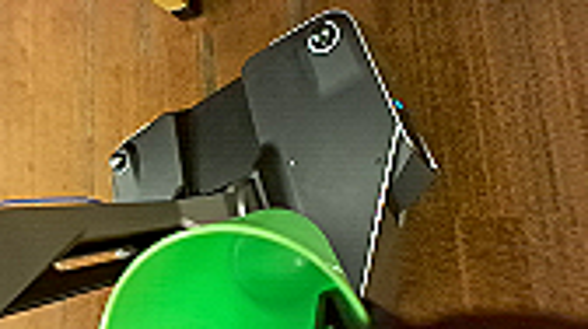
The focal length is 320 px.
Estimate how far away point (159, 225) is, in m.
0.34
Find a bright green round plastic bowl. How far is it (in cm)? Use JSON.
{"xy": [236, 281], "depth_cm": 17.4}
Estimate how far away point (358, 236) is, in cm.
45.3
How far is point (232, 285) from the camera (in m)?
0.17
